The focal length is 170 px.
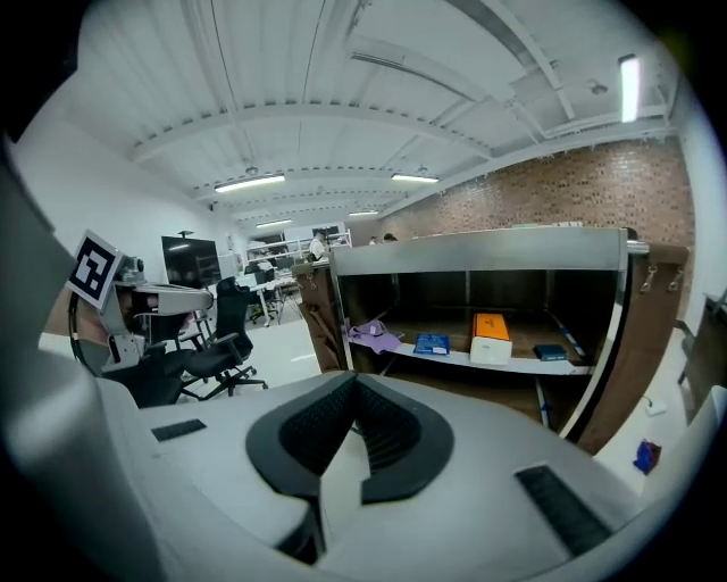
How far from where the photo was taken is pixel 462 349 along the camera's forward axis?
41.6cm

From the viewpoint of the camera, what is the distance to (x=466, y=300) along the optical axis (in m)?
0.72

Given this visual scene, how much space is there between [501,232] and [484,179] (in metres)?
3.87

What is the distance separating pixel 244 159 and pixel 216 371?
2.96 m

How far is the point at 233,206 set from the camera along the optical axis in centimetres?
351.5

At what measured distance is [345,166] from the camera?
9.962 ft

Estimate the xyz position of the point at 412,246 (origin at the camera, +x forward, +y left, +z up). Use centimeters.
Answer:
(37.5, -11.5, 9.9)

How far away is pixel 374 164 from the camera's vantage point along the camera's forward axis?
308.5cm

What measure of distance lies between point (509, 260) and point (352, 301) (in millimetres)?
477

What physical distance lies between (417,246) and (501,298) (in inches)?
22.17

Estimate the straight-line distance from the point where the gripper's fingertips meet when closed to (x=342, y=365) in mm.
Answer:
634

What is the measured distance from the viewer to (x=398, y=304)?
925 millimetres

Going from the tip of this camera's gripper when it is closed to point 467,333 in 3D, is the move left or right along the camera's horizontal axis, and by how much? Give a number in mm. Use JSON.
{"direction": "right", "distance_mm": 346}

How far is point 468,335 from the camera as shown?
18.82 inches

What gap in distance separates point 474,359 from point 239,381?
5.872 ft

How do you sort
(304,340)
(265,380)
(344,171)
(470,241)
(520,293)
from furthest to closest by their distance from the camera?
(344,171) → (304,340) → (265,380) → (520,293) → (470,241)

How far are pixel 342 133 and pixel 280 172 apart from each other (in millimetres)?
1469

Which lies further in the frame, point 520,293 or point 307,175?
point 307,175

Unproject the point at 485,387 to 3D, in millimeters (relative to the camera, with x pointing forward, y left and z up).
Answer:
(572, -518, -409)

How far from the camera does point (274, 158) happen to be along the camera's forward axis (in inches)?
88.34

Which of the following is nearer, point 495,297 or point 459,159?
point 495,297

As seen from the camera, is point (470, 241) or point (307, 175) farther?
point (307, 175)

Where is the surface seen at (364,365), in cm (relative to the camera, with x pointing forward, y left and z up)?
(66.4, -0.7, -30.8)

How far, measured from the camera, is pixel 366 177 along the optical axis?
3.38 meters

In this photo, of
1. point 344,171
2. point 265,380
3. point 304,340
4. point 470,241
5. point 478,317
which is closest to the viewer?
point 470,241

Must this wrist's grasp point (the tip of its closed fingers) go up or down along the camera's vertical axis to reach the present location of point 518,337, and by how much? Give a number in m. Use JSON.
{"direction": "down", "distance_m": 0.088}

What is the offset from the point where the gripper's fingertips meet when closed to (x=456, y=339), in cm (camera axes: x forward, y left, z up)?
(37.1, -29.5, -9.9)
